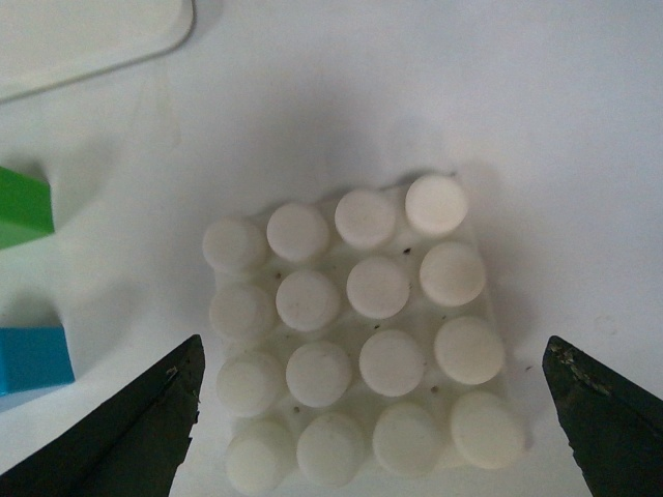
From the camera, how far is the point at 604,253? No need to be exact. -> 7 in
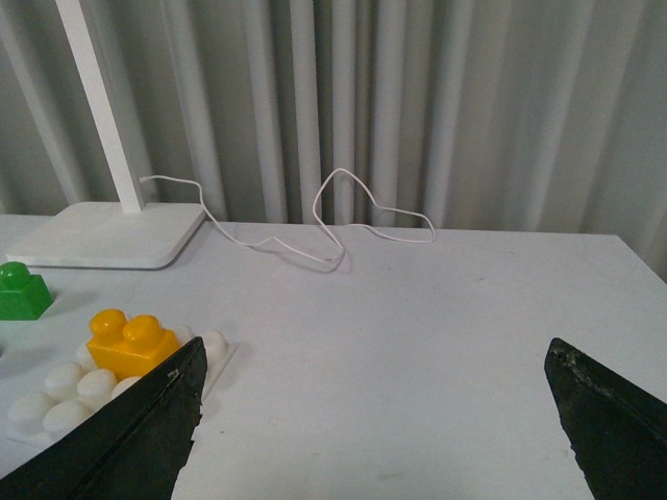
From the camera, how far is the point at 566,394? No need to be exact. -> 4 in
